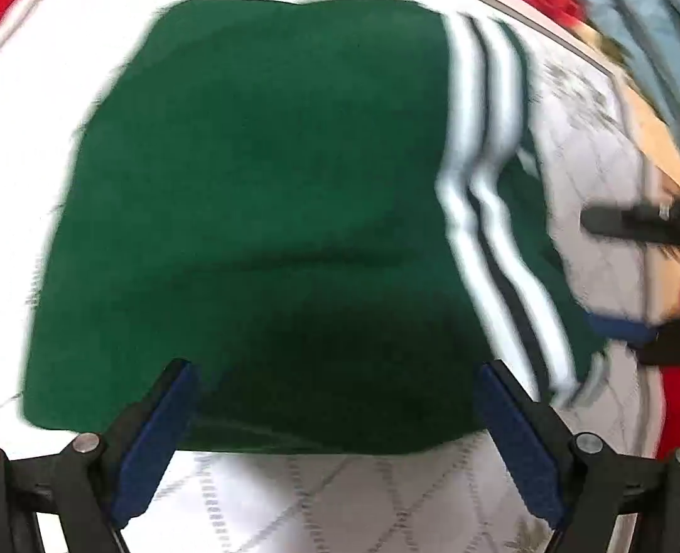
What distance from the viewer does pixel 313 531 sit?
0.630 ft

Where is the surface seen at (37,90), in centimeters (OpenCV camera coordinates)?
(-28.1, -16.7, 24.4)

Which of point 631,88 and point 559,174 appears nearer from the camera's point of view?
point 559,174

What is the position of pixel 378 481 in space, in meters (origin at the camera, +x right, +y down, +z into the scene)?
(0.023, 0.123, 0.209)

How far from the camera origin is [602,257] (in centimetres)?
29.2

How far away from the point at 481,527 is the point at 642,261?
11.71 inches

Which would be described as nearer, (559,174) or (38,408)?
(38,408)

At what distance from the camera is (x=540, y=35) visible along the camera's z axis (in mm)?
402

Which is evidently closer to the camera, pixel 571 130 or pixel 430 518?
pixel 430 518

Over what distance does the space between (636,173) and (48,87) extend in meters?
0.627

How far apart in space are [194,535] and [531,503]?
0.195 m

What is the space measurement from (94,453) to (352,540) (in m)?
0.186

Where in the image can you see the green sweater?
(270, 206)

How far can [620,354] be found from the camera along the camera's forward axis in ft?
0.872

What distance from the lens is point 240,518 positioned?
18.6 cm

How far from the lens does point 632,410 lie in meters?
0.256

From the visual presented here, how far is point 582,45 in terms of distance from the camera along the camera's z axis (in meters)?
0.423

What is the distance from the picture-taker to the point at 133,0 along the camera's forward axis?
0.961 feet
